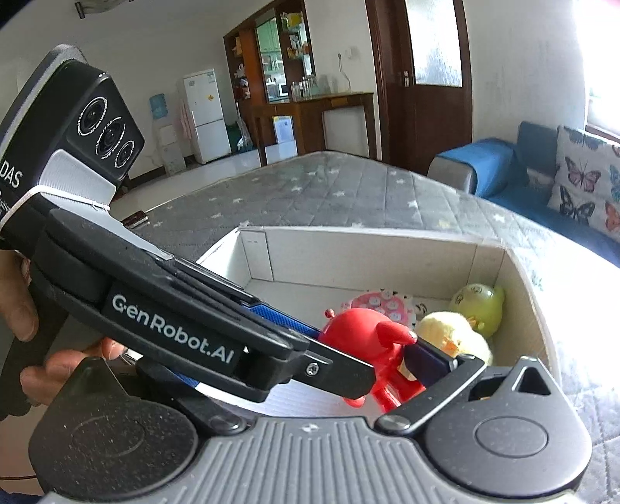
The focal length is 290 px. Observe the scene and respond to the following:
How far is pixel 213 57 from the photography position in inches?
142.65

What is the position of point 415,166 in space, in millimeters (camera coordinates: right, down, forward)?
(942, -887, 2311)

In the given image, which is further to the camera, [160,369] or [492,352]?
[492,352]

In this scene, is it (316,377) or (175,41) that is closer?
(316,377)

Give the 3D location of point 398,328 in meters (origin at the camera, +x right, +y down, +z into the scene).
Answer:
(0.041, 0.028, 0.124)

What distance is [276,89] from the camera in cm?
388.7

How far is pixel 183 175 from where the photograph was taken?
3857 mm

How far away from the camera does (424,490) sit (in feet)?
0.113

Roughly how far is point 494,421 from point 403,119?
2.670 metres

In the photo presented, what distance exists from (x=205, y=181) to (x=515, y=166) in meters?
3.322

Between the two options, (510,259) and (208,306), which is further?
(510,259)

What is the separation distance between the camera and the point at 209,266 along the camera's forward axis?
0.895ft

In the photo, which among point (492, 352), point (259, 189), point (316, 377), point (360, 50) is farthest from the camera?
point (360, 50)

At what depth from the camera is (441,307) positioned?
0.868 feet

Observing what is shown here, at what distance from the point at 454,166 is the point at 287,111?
147.1 cm

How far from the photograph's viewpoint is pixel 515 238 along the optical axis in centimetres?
34.2

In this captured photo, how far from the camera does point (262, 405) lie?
8.08 inches

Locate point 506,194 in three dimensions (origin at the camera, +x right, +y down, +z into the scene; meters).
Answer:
(1.000, -0.373, 1.176)

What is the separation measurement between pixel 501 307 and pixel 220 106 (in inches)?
181.05

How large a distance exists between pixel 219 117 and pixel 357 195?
4.215m

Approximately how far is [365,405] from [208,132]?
4.515m

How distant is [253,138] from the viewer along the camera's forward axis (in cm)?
399.8

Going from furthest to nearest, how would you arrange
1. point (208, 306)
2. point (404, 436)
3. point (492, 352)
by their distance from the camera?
point (492, 352) → point (208, 306) → point (404, 436)
